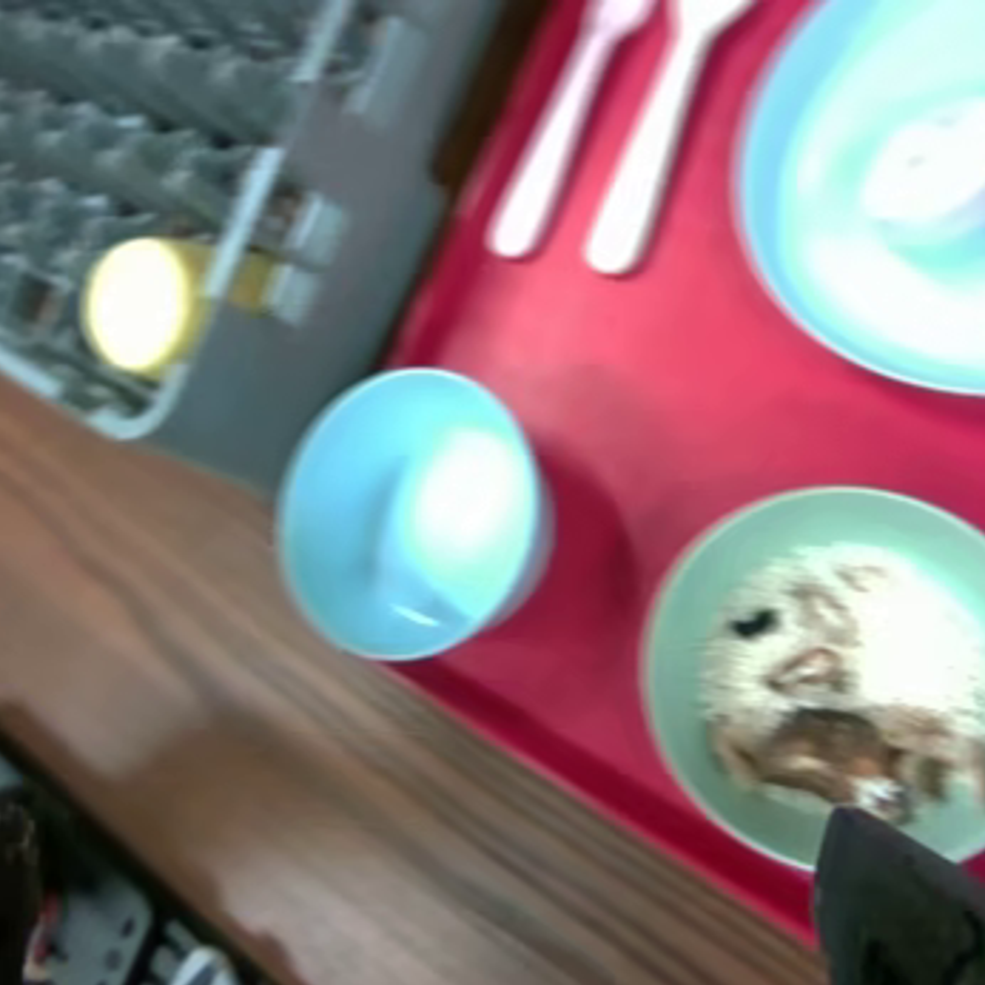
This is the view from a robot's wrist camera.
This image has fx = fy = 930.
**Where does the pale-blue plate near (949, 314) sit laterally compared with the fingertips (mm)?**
Close to 184 millimeters to the right.

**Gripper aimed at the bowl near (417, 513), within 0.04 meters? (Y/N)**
N

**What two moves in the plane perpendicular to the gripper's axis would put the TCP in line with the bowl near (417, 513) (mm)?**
The alignment correction needed for the bowl near (417, 513) in the end effector's frame is 5 millimeters to the left and 104 millimeters down.

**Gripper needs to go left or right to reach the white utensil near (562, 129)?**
I'd say right.

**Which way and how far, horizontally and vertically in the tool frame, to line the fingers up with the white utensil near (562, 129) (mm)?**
The gripper should go 59 millimeters to the right and 55 millimeters up.

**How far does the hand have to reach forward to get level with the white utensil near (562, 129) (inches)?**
Looks like 15 inches.

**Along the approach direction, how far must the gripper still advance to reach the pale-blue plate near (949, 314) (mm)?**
Roughly 253 millimeters.

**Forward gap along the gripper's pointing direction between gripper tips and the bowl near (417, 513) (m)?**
Around 0.31 meters to go.

